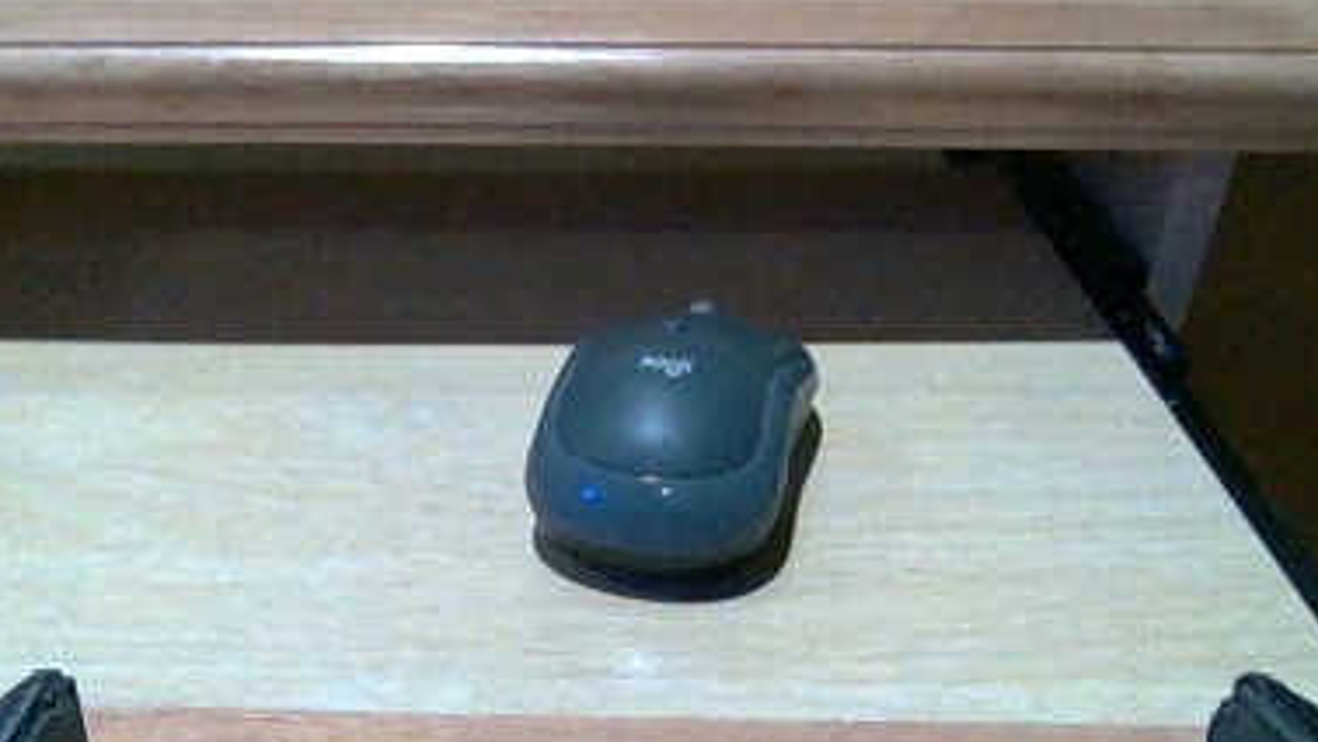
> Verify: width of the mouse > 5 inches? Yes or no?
No
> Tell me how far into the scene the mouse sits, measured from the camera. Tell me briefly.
Depth: 11.1 inches.
